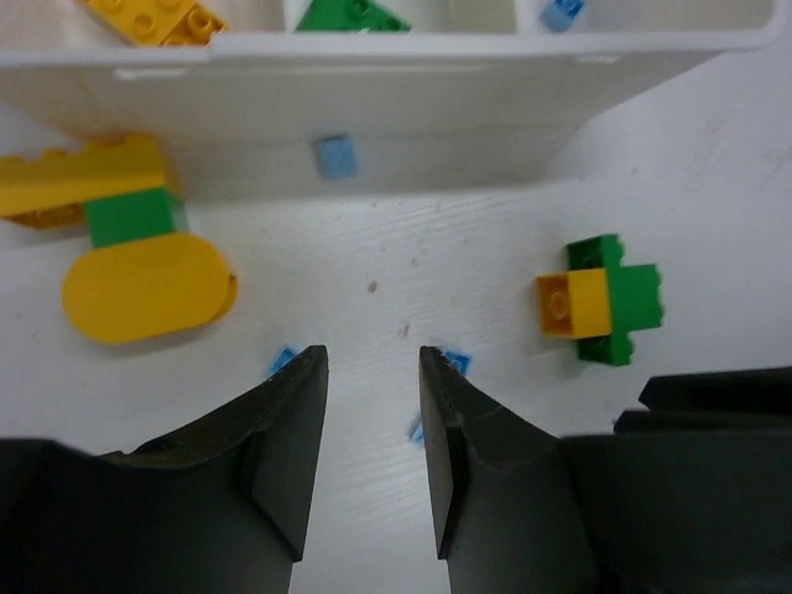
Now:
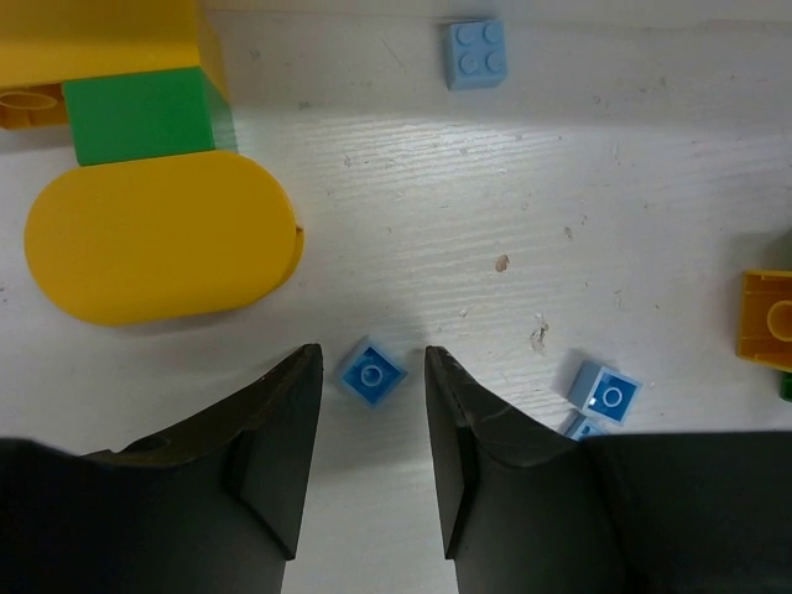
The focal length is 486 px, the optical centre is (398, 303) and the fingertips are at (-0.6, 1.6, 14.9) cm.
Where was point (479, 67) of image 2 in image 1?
[340, 165]
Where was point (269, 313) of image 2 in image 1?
[217, 334]
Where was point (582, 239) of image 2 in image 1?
[424, 266]
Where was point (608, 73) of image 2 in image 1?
[426, 161]
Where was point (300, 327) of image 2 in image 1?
[239, 342]
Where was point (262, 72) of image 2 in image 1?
[202, 181]
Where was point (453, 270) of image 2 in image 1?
[340, 294]
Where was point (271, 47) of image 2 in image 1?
[206, 166]
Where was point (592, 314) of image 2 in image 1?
[438, 315]
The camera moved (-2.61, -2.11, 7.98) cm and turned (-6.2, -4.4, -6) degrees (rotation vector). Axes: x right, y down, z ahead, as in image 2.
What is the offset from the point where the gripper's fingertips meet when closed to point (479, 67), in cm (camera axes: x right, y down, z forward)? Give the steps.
In image 1: (340, 165)
Lens distortion: small
Without the rotation = (340, 165) rotated by (6.2, 4.4, 6) degrees = (394, 103)
Parallax in x = 394 - 479 = -85 px
Pixels from centre = 394 - 398 = -4 px
Depth = (focal length * move right - pixels from centre * move ahead) / parallax = (486 * (-2.61) - (-4) * 7.98) / (-85) = (-1268.46 - (-31.92)) / (-85) = -1236.54 / (-85) = 14.5 cm
Right of the camera = (x - centre x) * depth / focal length = (479 - 398) * 14.5 / 486 = 2.4 cm
Down from the camera = (y - centre y) * depth / focal length = (67 - 303) * 14.5 / 486 = -7.0 cm
Offset = (right, down, depth) - fingertips = (2.4, -7.0, 14.5) - (-0.6, 1.6, 14.9) = (3.0, -8.6, -0.4) cm
Would the fingertips close on that exact spot? no
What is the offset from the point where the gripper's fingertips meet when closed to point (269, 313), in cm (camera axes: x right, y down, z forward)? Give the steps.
In image 1: (217, 334)
Lens distortion: small
Without the rotation = (217, 334) rotated by (6.2, 4.4, 6) degrees = (259, 265)
Parallax in y = 265 - 313 = -48 px
Pixels from centre = 265 - 303 = -38 px
Depth = (focal length * move down - pixels from centre * move ahead) / parallax = (486 * (-2.11) - (-38) * 7.98) / (-48) = (-1025.46 - (-303.24)) / (-48) = -722.22 / (-48) = 15.0 cm
Right of the camera = (x - centre x) * depth / focal length = (269 - 398) * 15.0 / 486 = -4.0 cm
Down from the camera = (y - centre y) * depth / focal length = (313 - 303) * 15.0 / 486 = 0.3 cm
Offset = (right, down, depth) - fingertips = (-4.0, 0.3, 15.0) - (-0.6, 1.6, 14.9) = (-3.4, -1.3, 0.1) cm
Would the fingertips close on that exact spot? maybe
